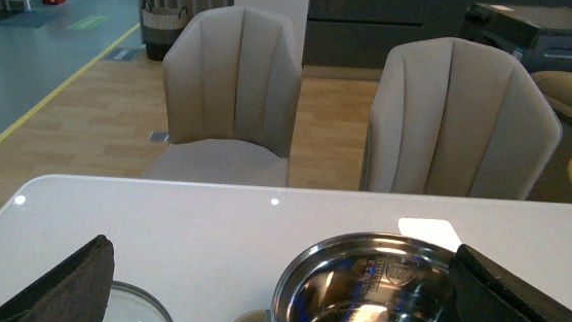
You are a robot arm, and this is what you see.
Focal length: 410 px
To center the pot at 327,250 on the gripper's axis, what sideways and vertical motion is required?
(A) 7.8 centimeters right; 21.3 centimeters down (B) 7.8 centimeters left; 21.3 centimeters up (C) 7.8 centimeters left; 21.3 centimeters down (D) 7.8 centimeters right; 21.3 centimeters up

(A)

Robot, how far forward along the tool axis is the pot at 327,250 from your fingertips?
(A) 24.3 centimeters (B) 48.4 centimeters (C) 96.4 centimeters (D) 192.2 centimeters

(A)

